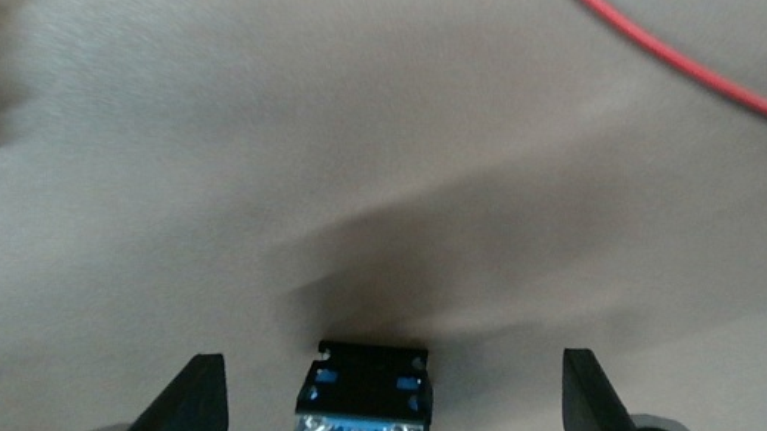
### What is the current distance between the fingertips and the black-bodied button?
0.9 inches

